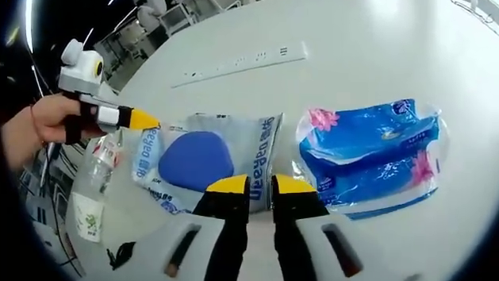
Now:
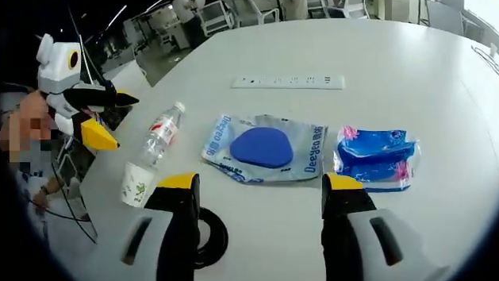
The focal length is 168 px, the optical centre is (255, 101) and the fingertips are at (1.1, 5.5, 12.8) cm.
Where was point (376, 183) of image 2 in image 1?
[383, 199]
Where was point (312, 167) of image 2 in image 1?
[257, 191]
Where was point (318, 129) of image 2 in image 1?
[268, 123]
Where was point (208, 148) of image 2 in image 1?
[137, 168]
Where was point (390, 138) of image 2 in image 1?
[392, 116]
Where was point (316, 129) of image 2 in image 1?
[266, 123]
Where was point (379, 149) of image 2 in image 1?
[379, 140]
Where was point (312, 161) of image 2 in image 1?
[257, 179]
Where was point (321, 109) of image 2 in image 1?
[276, 91]
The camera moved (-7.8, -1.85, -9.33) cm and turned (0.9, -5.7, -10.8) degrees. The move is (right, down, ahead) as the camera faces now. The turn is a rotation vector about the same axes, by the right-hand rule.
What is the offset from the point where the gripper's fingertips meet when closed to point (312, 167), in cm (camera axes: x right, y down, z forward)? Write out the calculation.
Same point in image 1: (257, 191)
Lens distortion: too large to triangulate
Depth by eye ≈ 20.9 cm
Right of the camera ≈ 7.9 cm
Down from the camera ≈ 9.2 cm
Offset = (right, down, depth) − fingertips = (7.9, 9.2, 20.9) − (1.1, 5.5, 12.8) = (6.8, 3.7, 8.1) cm
Would closing now pinch that exact spot? no
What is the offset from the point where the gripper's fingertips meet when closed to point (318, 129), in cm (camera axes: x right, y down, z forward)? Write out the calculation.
Same point in image 1: (268, 123)
Lens distortion: too large to triangulate
Depth by eye ≈ 26.2 cm
Right of the camera ≈ 10.4 cm
Down from the camera ≈ 4.8 cm
Offset = (right, down, depth) − fingertips = (10.4, 4.8, 26.2) − (1.1, 5.5, 12.8) = (9.3, -0.7, 13.4) cm
Would closing now pinch that exact spot? no
